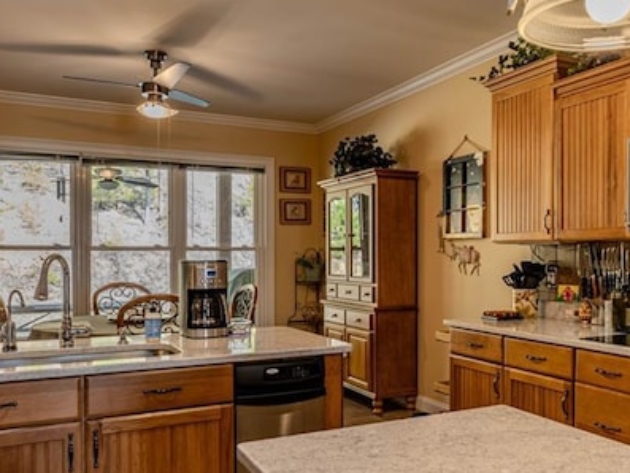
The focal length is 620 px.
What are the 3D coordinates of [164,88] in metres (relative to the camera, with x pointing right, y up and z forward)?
(-0.99, 0.99, 4.33)

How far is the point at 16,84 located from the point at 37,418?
4.10m

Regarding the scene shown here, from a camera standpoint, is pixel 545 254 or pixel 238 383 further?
pixel 545 254

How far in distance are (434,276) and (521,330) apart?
1834 mm

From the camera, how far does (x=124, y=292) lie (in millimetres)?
6059

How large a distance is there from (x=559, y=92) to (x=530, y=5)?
7.03 feet

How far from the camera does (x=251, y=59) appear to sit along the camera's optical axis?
15.1 ft

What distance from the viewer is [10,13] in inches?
154

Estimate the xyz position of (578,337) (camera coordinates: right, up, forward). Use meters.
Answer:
(1.21, -0.46, 2.72)

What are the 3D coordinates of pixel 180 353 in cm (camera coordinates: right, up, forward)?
(-53, -46, 251)

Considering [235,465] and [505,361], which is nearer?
[235,465]

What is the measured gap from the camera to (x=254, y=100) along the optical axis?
5.81m

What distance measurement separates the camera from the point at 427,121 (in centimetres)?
495

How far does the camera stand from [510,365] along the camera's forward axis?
305 centimetres

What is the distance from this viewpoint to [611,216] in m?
2.85

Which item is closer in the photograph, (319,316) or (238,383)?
(238,383)

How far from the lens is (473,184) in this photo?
14.1ft

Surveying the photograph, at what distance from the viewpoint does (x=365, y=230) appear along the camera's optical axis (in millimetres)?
5089

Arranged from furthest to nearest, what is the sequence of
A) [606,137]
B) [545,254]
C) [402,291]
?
[402,291], [545,254], [606,137]

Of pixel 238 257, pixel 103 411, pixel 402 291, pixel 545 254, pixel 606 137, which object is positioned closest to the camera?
pixel 103 411

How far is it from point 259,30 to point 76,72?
72.3 inches

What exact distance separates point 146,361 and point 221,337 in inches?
22.9

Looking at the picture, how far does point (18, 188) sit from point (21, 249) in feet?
1.80
